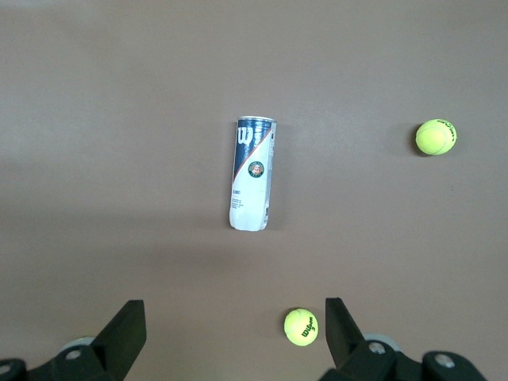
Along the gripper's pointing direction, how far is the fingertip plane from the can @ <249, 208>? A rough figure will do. 40 centimeters
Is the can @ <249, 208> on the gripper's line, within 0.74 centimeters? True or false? false
